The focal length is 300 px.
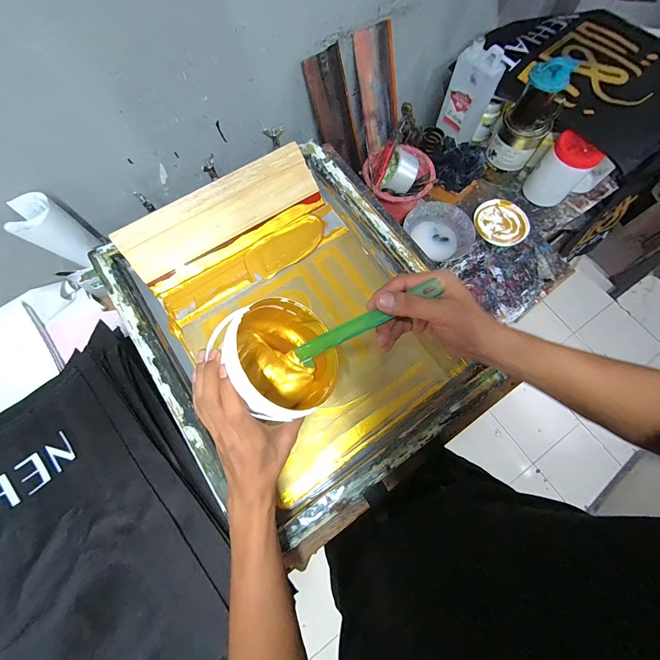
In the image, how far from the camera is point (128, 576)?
17.63 inches

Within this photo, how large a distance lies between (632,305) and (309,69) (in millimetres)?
1839

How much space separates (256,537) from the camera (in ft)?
1.030

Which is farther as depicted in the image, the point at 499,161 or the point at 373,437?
the point at 499,161

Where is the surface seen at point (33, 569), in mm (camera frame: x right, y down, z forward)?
(-456, 370, 462)

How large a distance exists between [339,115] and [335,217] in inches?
10.36

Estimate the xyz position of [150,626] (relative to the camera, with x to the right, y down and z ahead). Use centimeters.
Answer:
(-25.1, 41.3, 41.8)

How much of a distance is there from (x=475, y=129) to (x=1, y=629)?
1.351 metres

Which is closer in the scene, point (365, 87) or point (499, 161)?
point (365, 87)

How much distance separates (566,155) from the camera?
662 millimetres

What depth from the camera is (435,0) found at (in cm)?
64.4

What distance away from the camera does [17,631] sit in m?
0.433

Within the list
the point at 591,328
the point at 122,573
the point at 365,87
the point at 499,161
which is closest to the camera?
the point at 122,573

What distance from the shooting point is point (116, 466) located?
19.46 inches

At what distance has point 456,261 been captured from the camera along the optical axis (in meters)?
0.717

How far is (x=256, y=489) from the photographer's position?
0.321 meters

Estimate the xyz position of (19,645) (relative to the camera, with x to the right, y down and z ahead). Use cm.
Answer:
(-44.2, 45.0, 42.7)

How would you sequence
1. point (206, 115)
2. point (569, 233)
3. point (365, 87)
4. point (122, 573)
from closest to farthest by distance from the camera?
point (122, 573)
point (206, 115)
point (365, 87)
point (569, 233)

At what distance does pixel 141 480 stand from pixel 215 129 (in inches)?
25.74

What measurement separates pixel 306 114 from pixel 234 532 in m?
0.774

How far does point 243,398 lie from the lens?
0.273 meters

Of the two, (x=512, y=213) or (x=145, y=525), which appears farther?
(x=512, y=213)

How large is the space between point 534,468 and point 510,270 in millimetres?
1035
